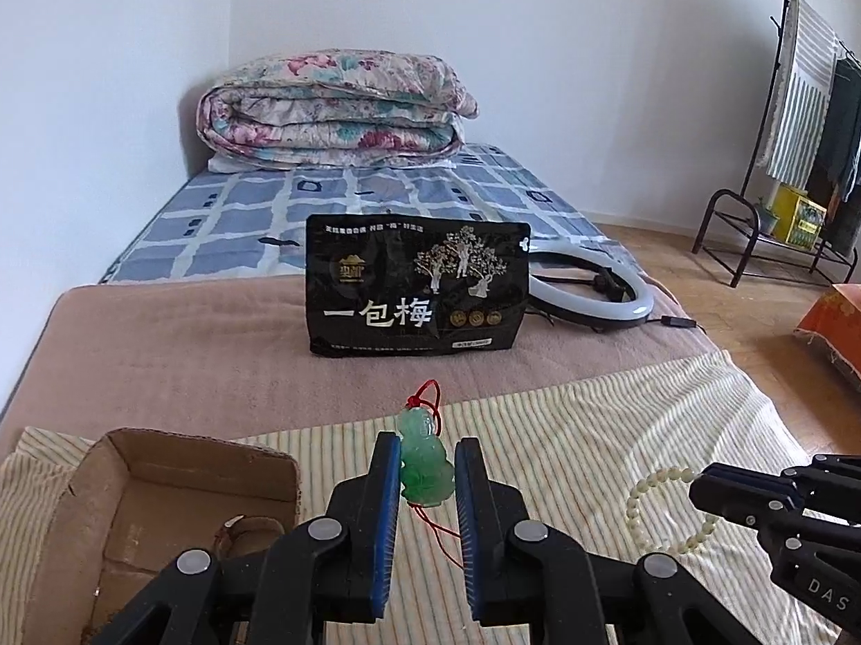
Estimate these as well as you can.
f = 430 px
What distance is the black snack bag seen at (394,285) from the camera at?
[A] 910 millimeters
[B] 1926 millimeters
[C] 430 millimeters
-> C
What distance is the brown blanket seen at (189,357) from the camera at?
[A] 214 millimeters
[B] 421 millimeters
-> B
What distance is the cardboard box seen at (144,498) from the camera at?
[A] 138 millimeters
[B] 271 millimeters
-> B
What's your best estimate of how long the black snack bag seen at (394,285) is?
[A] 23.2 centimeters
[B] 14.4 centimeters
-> A
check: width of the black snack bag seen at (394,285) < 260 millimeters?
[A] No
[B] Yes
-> B
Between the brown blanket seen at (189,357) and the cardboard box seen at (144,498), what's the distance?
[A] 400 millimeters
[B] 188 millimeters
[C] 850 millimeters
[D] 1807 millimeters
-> B
